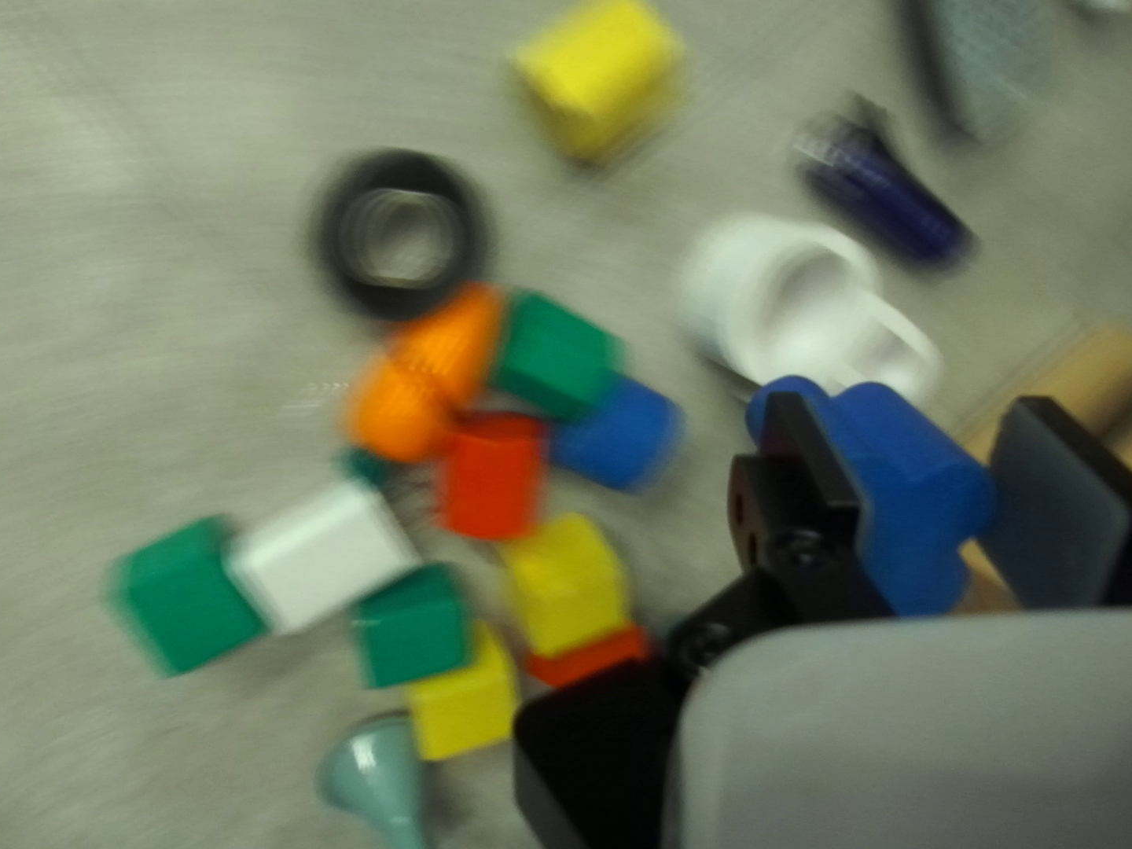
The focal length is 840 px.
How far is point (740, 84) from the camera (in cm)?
32.7
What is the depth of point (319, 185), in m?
0.287
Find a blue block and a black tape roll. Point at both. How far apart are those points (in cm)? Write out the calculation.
Blue block: pixel (615, 446), depth ≈ 32.6 cm
Black tape roll: pixel (400, 222), depth ≈ 27.3 cm
Offset across the image ≈ 10.4 cm
Depth offset = 32.6 − 27.3 = 5.3 cm
Straight-line distance = √(offset across the image² + depth offset²) = √(10.4² + 5.3²) = 11.7 cm
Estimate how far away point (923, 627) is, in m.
0.081
